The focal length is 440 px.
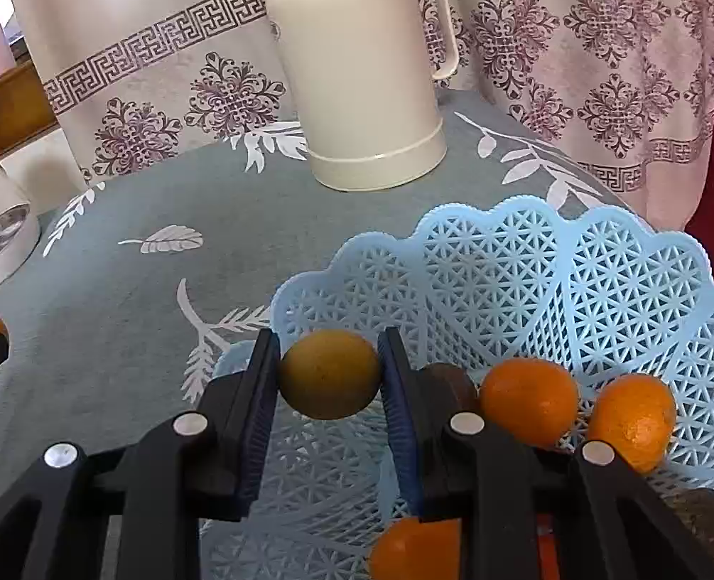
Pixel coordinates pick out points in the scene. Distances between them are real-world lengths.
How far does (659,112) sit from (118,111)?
91.7cm

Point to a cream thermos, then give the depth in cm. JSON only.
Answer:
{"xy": [358, 52], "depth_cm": 28.2}

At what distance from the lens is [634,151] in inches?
24.67

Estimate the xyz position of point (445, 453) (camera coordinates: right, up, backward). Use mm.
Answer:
(17, -32, -79)

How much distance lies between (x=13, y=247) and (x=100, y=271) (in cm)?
18.9

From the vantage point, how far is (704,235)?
793 mm

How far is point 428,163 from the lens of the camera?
1.126 feet

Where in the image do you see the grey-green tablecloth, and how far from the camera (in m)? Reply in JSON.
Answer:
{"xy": [134, 287], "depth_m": 0.310}

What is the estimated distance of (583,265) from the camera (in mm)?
185

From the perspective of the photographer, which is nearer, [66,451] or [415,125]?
[66,451]

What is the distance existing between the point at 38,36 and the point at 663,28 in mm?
985

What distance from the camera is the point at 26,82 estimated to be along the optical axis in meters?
0.460

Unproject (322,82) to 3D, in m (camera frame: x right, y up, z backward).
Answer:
(-0.025, 0.155, -0.302)

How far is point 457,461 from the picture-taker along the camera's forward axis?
0.252 ft

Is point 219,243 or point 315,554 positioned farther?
point 219,243

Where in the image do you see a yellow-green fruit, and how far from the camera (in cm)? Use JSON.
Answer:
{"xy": [330, 376], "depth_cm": 11.1}

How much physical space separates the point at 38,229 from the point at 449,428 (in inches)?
22.50

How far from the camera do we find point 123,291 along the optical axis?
0.308 metres

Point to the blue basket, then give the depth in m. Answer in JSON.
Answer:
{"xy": [603, 273], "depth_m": 0.180}

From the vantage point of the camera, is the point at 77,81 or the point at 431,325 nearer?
the point at 431,325

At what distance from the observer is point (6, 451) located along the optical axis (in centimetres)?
20.6
